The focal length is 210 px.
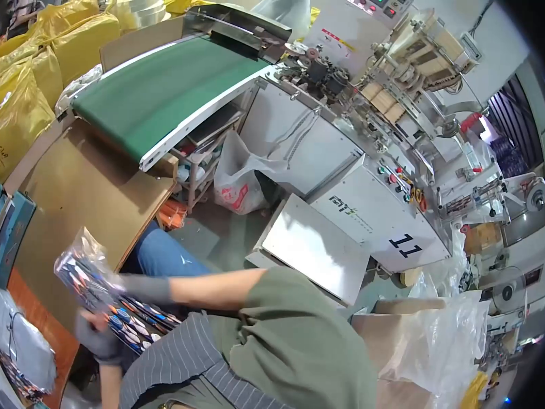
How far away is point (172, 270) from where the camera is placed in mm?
449

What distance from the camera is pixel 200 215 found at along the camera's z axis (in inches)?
42.51

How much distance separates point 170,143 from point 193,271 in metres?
0.33

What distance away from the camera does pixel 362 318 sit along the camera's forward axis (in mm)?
1137

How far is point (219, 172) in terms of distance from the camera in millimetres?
680

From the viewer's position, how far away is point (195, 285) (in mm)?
308

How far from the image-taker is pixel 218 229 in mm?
1080

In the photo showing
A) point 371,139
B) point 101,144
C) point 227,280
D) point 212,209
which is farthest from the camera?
point 212,209

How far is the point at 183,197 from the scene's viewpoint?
3.176 ft

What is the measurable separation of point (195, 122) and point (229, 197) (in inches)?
15.90

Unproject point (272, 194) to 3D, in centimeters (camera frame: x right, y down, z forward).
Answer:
(0.2, -5.9, 129.1)

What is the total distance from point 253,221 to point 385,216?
735mm

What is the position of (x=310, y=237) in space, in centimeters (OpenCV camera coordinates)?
(18.7, 15.8, 98.7)

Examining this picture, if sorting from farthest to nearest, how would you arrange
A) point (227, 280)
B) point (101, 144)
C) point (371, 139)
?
1. point (371, 139)
2. point (101, 144)
3. point (227, 280)

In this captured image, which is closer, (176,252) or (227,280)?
(227,280)

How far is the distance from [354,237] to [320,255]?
249mm

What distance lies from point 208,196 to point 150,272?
0.73 metres

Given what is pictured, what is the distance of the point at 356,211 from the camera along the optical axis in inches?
36.39

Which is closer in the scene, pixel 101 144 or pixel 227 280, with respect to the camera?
pixel 227 280

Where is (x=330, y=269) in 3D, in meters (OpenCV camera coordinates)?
(0.289, 0.318, 0.968)

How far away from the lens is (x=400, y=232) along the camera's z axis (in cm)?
94.7

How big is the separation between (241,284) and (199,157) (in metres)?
0.46
